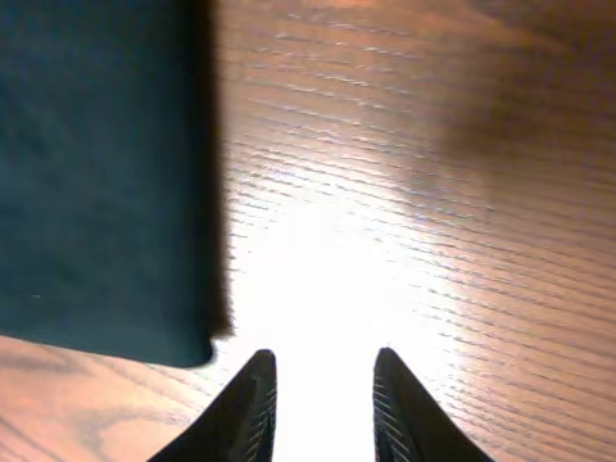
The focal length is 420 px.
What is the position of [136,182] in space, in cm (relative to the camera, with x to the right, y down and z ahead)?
(-6.7, -1.9, 16.7)

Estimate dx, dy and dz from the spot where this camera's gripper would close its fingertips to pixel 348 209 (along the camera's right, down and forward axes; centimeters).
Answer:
(1.0, -4.2, 5.2)

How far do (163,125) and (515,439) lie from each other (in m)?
0.18

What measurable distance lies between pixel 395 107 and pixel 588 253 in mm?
76

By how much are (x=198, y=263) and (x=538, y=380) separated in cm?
13.5

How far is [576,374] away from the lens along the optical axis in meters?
0.14

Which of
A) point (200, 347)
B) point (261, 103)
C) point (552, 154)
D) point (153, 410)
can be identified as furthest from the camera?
point (153, 410)

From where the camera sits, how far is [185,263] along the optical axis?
171mm

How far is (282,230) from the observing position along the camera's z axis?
0.516 feet

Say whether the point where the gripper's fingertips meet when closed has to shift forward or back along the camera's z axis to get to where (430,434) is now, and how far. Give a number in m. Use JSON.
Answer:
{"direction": "back", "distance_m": 0.036}

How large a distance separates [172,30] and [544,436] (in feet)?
0.65

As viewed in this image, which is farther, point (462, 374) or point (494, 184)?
point (462, 374)

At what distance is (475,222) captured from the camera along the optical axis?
0.13 metres

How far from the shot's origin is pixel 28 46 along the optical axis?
16.6 centimetres

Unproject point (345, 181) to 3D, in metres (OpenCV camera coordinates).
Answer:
(0.013, -0.017, 0.144)

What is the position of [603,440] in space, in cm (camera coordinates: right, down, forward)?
(10.4, 7.4, 14.1)

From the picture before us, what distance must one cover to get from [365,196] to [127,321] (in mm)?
121

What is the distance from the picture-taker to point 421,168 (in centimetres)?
13.5

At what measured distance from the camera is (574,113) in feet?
0.38

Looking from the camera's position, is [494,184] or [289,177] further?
[289,177]

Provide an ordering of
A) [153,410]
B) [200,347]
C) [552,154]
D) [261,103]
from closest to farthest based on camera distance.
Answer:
1. [552,154]
2. [261,103]
3. [200,347]
4. [153,410]

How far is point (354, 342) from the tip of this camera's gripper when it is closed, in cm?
6.8

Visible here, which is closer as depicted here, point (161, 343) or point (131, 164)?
point (131, 164)

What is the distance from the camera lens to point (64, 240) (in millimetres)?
187

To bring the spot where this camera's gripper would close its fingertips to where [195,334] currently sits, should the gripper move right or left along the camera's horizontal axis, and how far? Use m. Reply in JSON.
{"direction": "left", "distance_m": 0.052}

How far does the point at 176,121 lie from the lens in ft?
0.51
